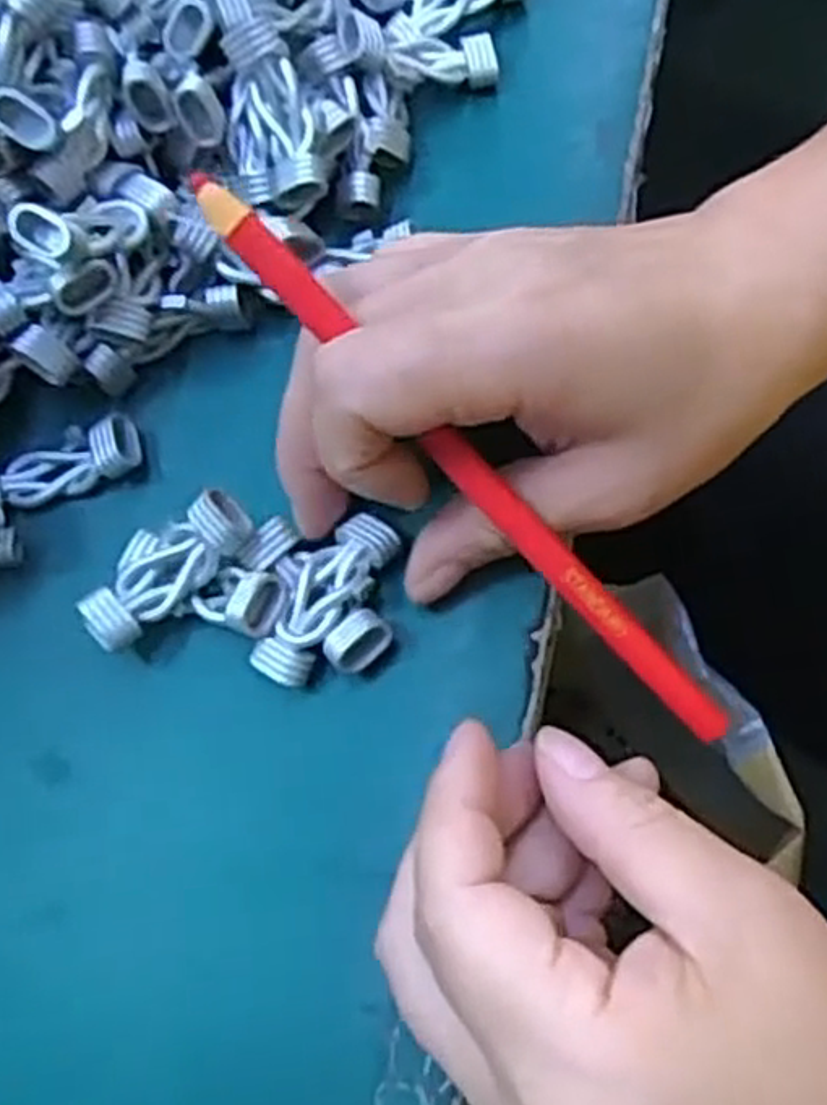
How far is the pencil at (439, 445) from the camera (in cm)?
24.5
